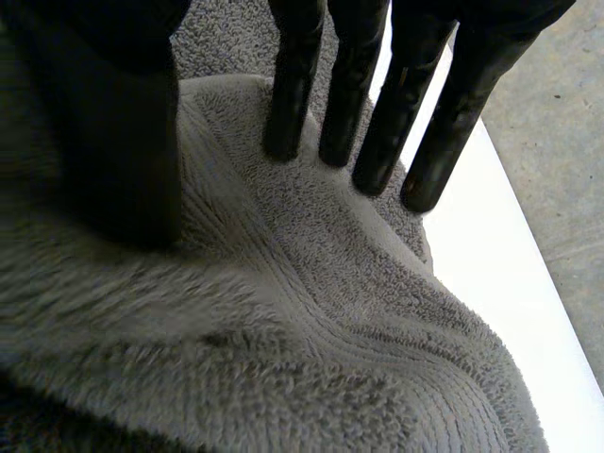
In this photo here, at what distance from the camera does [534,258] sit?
0.461 meters

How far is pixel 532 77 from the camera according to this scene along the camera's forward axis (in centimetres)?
54.8

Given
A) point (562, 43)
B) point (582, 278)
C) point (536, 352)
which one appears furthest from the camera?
point (562, 43)

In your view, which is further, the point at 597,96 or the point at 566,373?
the point at 597,96

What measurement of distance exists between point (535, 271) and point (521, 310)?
0.330 feet

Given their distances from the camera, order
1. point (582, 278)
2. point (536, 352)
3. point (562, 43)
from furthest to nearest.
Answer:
point (562, 43) > point (582, 278) > point (536, 352)

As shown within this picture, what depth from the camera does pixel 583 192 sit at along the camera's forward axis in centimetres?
46.9

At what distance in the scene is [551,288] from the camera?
0.454m

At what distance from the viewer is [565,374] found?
37.4 centimetres

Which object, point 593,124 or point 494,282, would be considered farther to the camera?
point 593,124

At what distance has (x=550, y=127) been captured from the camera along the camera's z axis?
0.514 meters

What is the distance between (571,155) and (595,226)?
101 mm

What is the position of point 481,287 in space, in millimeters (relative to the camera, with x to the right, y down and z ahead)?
(168, 59, 340)

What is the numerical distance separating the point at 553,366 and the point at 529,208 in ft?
0.762

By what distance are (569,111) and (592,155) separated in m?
0.072

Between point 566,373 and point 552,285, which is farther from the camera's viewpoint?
point 552,285

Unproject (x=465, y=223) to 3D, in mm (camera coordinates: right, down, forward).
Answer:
(167, 0, 370)

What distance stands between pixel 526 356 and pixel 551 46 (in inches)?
18.05

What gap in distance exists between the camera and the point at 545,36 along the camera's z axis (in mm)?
545

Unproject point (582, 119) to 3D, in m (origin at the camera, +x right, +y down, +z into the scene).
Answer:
(0.376, -0.138, 0.488)

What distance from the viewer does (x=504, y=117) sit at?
568mm

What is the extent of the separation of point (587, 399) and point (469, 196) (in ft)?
0.787

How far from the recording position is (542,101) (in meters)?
0.531
